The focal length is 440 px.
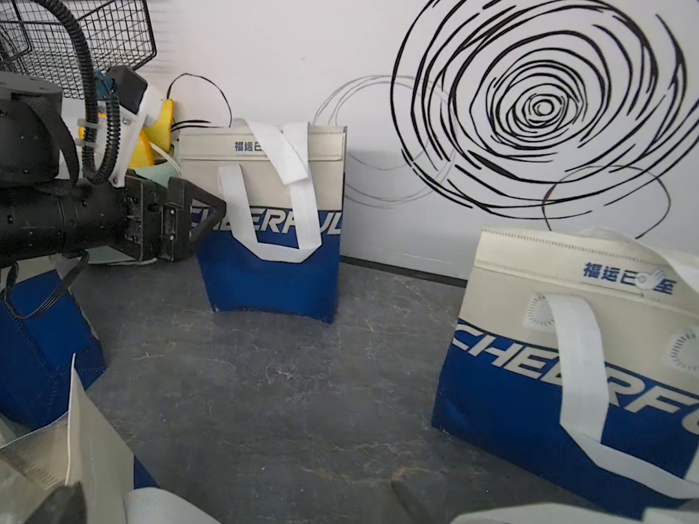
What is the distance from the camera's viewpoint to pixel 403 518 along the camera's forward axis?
0.087 m

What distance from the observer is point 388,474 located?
0.501m

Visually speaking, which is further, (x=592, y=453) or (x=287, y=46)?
(x=287, y=46)

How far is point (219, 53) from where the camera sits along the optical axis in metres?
0.619

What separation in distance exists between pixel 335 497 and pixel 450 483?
0.394 feet

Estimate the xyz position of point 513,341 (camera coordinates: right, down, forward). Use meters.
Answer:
(0.126, 0.061, 0.408)

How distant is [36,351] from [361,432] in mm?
394

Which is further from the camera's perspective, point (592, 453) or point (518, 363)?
point (518, 363)

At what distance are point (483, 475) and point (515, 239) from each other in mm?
266

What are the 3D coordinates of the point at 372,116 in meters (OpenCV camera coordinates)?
(0.025, -0.190, 0.636)

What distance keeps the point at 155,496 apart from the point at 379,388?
37.2cm

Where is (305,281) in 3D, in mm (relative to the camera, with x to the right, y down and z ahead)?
(-60, 24, 567)

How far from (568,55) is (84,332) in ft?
2.096

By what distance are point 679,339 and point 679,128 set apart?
304 millimetres

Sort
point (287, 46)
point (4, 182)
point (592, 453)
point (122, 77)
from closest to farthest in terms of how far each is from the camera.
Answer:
point (4, 182)
point (122, 77)
point (592, 453)
point (287, 46)

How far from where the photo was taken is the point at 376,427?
53.6cm

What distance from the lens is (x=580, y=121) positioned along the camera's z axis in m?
0.595

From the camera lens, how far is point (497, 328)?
40.7 centimetres

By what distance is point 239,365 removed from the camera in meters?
0.577

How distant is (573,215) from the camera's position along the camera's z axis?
2.185 ft

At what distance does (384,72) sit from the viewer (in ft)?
1.961

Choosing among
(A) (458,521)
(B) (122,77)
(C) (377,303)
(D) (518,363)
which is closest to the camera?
(A) (458,521)

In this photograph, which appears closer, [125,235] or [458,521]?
[458,521]
